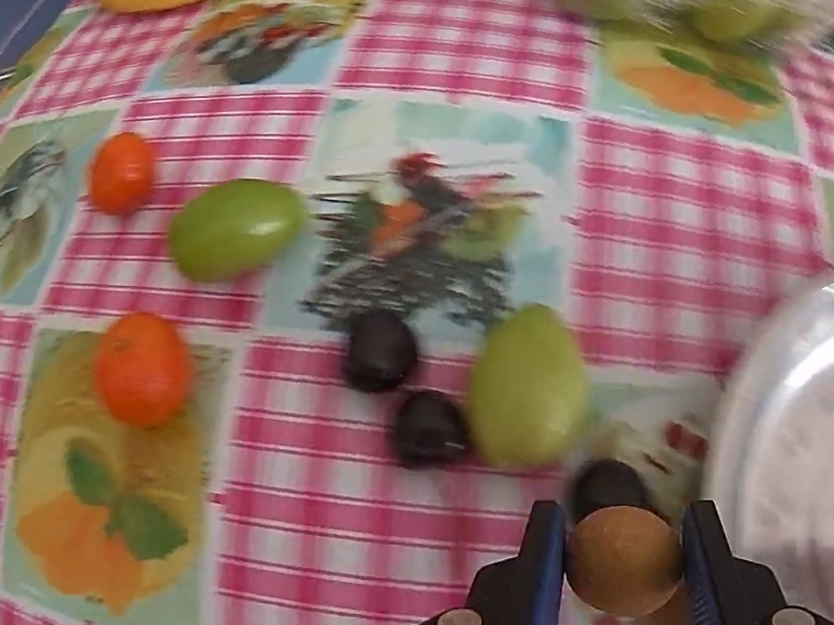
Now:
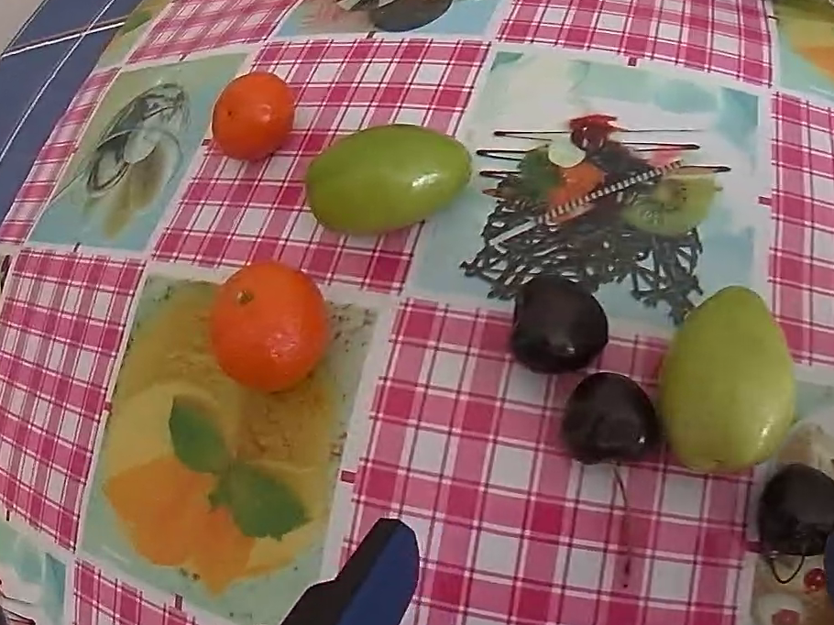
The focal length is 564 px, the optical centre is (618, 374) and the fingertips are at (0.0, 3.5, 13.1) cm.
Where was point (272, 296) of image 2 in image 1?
[144, 343]
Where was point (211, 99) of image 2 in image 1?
[87, 157]
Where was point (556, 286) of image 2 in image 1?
[376, 317]
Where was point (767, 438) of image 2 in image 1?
[566, 437]
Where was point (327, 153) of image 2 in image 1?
[185, 207]
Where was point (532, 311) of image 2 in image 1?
[359, 340]
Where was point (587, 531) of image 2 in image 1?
[420, 530]
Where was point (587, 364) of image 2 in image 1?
[406, 383]
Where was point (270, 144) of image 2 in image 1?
[138, 199]
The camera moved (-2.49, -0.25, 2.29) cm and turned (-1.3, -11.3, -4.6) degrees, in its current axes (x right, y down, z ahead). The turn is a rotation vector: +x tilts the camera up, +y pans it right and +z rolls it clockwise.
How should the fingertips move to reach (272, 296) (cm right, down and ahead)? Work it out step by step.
Match in image 1: (144, 343)
Lens distortion: too large to triangulate
Depth by eye ~ 14.2 cm
Right of the camera ~ -10.1 cm
Down from the camera ~ -2.3 cm
Offset = (right, down, depth) - fingertips = (-10.1, -2.3, 14.2) - (0.0, 3.5, 13.1) = (-10.1, -5.8, 1.1) cm
If I closed now, would that point be between the fingertips? no
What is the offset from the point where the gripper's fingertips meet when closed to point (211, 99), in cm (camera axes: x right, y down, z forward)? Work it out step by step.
Match in image 1: (87, 157)
Lens distortion: too large to triangulate
Depth by eye ~ 19.6 cm
Right of the camera ~ -19.8 cm
Down from the camera ~ -13.4 cm
Offset = (right, down, depth) - fingertips = (-19.8, -13.4, 19.6) - (0.0, 3.5, 13.1) = (-19.8, -16.9, 6.5) cm
If I closed now, would that point be between the fingertips? no
